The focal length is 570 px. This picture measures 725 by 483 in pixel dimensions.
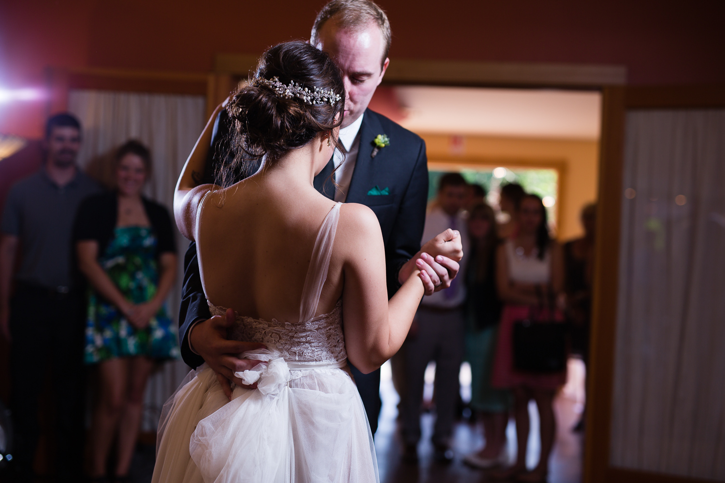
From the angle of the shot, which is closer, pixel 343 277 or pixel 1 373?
pixel 343 277

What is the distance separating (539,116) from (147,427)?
6295 millimetres

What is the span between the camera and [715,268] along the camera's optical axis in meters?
3.25

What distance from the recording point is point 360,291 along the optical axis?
1056 mm

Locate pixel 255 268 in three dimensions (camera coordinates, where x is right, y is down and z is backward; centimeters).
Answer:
(-21, 5, -110)

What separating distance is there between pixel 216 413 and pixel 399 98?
5.94 metres

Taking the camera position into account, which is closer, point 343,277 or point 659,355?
point 343,277

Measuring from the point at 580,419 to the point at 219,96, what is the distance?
396cm

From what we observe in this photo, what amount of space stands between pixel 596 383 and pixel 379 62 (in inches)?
103

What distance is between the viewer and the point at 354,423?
1.16 metres

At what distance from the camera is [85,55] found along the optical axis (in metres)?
3.30

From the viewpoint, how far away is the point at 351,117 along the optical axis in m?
1.43

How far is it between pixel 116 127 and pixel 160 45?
1.80 ft

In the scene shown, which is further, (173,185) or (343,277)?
(173,185)

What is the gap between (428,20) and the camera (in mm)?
3270

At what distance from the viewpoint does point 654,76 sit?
3.28 m

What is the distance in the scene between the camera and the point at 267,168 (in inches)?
43.3

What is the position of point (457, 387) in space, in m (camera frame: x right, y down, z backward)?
(0.67, 1.03, -4.04)

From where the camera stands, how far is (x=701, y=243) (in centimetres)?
327

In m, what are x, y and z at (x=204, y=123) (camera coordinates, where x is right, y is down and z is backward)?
(-0.94, -0.70, -3.38)

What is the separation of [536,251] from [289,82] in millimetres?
3027
